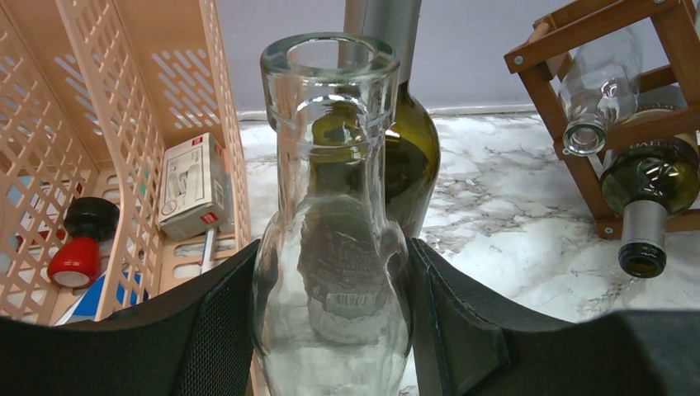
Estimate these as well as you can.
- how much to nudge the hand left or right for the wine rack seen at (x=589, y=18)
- 8.0 inches to the right.
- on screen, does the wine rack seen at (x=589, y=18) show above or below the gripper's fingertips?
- Above.
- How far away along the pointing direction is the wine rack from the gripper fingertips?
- 8.5 inches.
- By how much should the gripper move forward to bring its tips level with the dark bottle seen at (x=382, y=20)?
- 1.8 inches.
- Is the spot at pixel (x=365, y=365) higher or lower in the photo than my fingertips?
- Lower.
